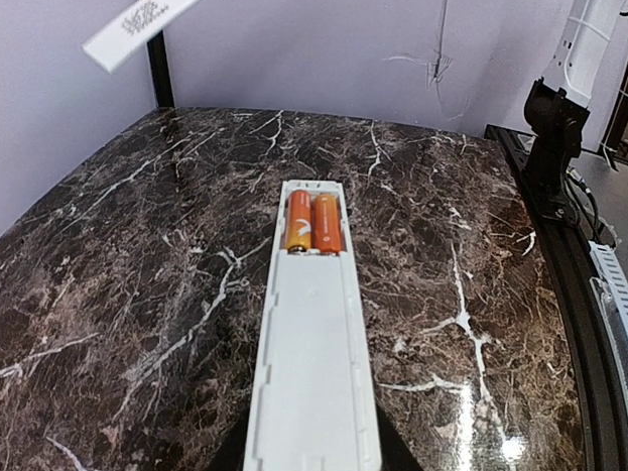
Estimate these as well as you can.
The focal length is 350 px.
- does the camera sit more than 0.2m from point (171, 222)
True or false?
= True.
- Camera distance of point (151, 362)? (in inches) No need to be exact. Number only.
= 10
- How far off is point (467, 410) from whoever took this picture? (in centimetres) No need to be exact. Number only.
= 22
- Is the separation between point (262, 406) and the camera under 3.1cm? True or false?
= False.
